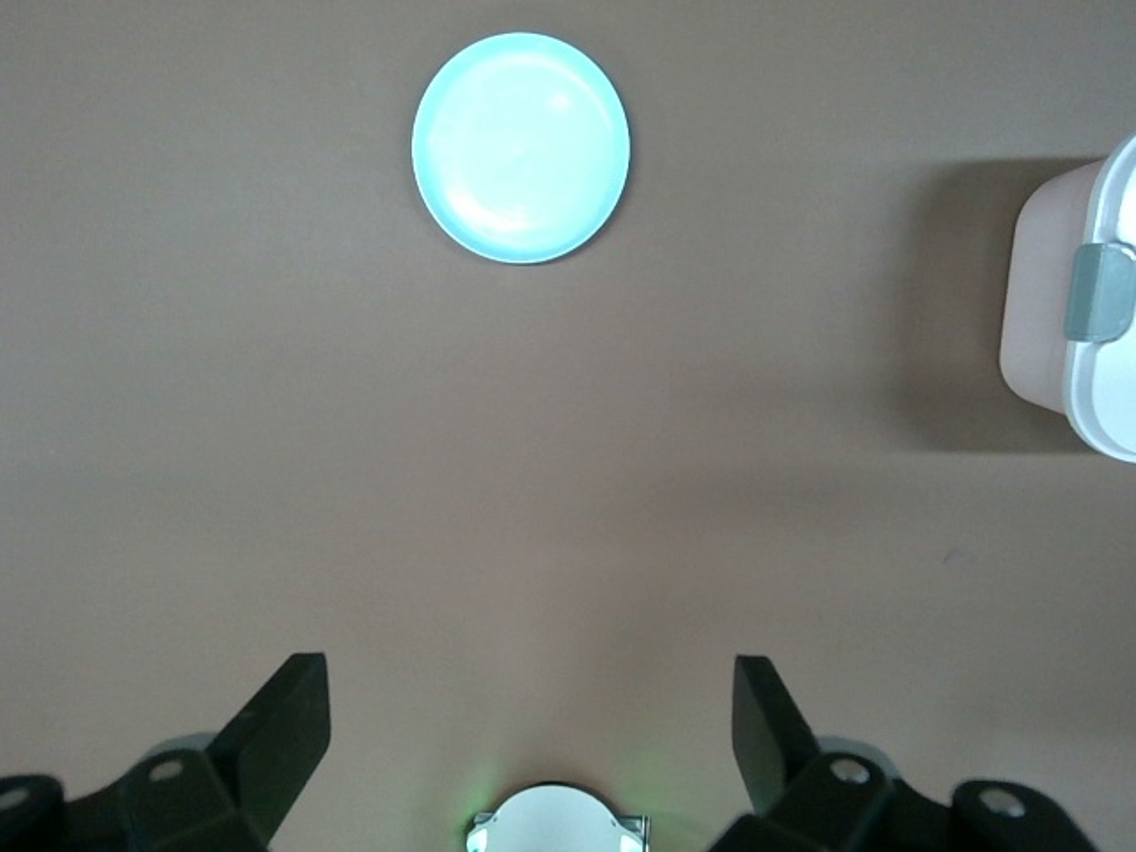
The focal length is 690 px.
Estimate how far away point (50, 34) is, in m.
0.591
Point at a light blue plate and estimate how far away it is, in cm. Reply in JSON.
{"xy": [522, 141], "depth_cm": 59.0}
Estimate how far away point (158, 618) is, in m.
0.705
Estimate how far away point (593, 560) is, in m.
0.674
